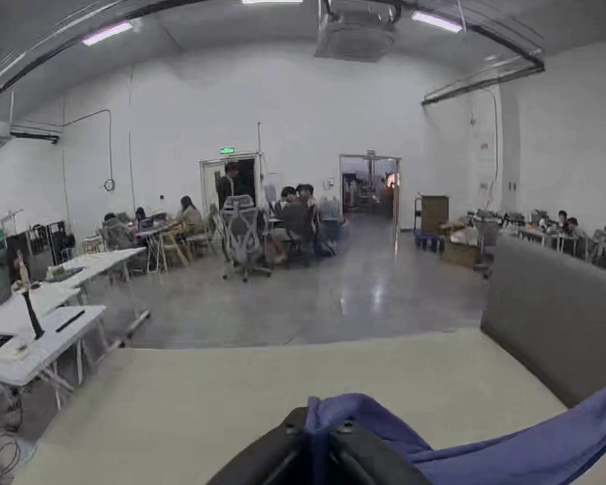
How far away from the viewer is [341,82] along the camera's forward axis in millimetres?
6323

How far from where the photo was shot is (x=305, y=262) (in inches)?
178.54

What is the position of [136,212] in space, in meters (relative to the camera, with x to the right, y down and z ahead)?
(-3.987, -0.863, 5.743)

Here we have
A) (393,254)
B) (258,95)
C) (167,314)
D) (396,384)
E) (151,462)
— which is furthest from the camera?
(258,95)

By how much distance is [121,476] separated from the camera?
0.444 m

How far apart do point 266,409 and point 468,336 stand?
1045 mm

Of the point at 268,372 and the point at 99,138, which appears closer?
the point at 268,372

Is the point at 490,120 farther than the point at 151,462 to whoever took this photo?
Yes

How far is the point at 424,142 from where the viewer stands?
6.843 metres

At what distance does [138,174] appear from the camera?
6.185 m

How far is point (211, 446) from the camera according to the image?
60.8 centimetres

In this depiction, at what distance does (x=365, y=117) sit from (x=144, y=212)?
6.049 meters

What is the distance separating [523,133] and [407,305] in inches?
263.57

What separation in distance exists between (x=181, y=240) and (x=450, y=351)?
4.628 m

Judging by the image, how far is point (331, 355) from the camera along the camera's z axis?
42.64 inches

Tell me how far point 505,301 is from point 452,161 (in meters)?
7.443

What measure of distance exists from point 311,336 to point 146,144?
261.80 inches

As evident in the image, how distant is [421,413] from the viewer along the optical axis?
697 mm

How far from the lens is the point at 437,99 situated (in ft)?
19.427

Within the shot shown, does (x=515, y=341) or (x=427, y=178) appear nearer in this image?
(x=515, y=341)

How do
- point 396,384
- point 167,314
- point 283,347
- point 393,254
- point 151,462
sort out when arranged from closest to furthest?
point 151,462
point 396,384
point 283,347
point 167,314
point 393,254

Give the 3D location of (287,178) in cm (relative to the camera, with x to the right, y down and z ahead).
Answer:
(-40.2, -162.3, 673.8)

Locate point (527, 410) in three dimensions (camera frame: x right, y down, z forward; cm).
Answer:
(80.3, 55.5, 59.0)
